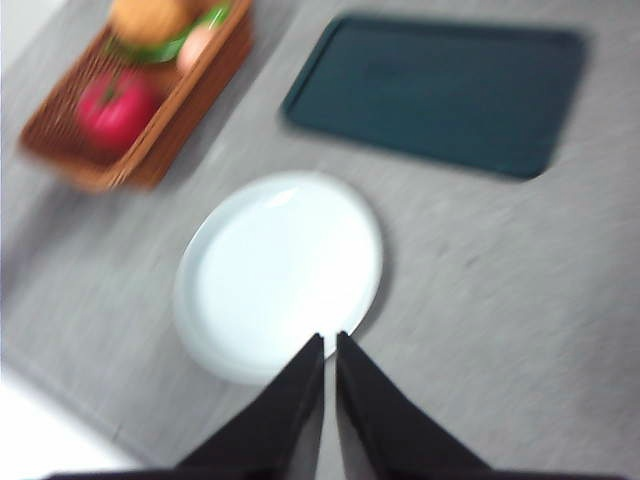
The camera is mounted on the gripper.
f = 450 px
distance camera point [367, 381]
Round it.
9 centimetres

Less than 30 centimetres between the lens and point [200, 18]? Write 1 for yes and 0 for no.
0

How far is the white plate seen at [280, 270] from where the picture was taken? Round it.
40 centimetres

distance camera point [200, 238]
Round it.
43 centimetres

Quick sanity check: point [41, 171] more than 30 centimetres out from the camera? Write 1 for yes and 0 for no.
1

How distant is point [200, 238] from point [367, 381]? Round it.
36 centimetres

